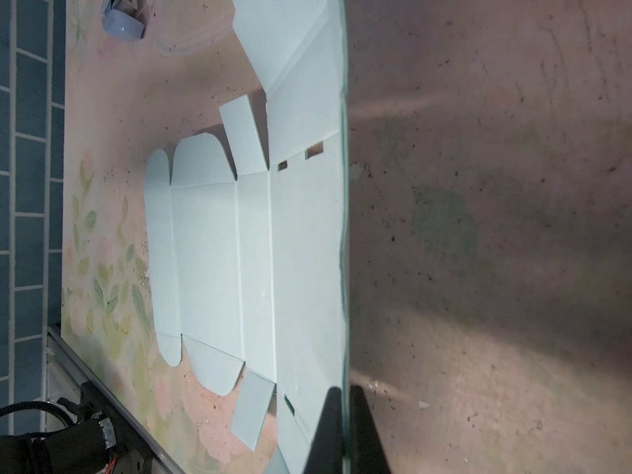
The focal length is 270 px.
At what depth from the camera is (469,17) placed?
0.134 metres

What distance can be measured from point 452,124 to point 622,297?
4.10 inches

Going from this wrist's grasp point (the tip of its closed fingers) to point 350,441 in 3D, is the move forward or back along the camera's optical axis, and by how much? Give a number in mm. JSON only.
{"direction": "back", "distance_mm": 21}

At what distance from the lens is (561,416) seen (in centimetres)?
10.8

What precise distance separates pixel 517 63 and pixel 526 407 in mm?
154

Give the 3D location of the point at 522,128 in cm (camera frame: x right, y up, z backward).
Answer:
(9.8, 4.8, -11.9)

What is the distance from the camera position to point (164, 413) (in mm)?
316

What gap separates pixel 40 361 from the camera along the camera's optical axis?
571 mm

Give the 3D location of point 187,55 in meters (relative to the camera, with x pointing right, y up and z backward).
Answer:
(-0.124, 0.167, -0.285)

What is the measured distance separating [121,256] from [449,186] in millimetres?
406

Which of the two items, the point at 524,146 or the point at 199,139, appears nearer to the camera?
the point at 524,146

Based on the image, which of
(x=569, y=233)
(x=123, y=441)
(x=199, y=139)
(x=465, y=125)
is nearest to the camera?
(x=569, y=233)

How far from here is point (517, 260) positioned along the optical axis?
0.120m

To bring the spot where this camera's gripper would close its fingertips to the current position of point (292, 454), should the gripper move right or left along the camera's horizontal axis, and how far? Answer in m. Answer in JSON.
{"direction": "left", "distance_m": 0.023}

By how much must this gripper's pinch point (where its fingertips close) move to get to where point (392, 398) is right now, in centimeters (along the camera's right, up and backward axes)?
(3.8, -3.8, -6.4)

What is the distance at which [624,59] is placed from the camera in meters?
0.099

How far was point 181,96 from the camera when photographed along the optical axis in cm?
29.1

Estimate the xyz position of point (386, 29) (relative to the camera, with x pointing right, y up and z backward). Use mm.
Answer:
(43, 116, -161)

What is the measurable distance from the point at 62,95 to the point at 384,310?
695 millimetres

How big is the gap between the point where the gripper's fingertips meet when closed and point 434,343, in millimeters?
77

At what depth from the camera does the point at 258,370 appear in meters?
0.219

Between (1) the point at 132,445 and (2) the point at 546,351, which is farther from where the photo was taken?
(1) the point at 132,445

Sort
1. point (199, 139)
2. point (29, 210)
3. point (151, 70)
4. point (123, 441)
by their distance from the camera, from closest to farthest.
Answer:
1. point (199, 139)
2. point (151, 70)
3. point (123, 441)
4. point (29, 210)

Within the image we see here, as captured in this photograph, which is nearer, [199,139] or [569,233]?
[569,233]

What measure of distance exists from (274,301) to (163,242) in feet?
0.575

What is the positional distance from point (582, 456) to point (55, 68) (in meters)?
0.814

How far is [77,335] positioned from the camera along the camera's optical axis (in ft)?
1.589
